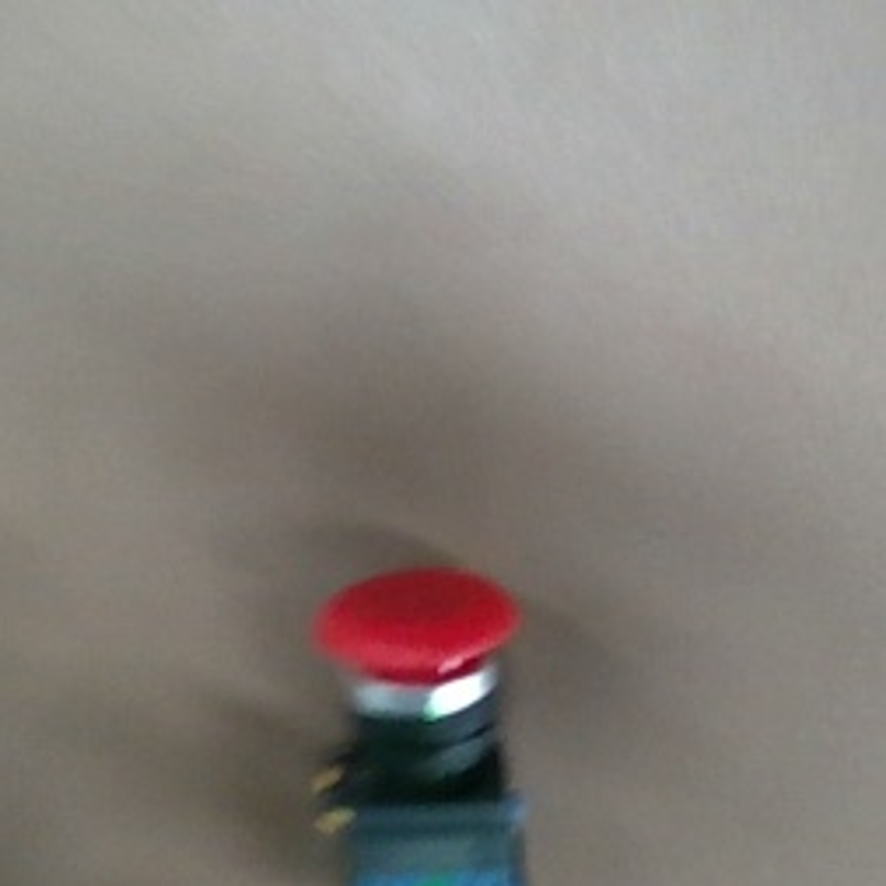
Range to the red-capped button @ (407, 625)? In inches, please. The red-capped button @ (407, 625) has a depth from the camera of 10.2 in.
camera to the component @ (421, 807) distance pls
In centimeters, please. The z-distance from the camera to the component @ (421, 807) is 26.4 cm.
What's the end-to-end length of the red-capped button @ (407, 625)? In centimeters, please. The longest side of the red-capped button @ (407, 625) is approximately 3.8 cm.
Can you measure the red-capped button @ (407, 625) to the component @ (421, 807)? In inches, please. The straight-line distance between the red-capped button @ (407, 625) and the component @ (421, 807) is 1.4 in.
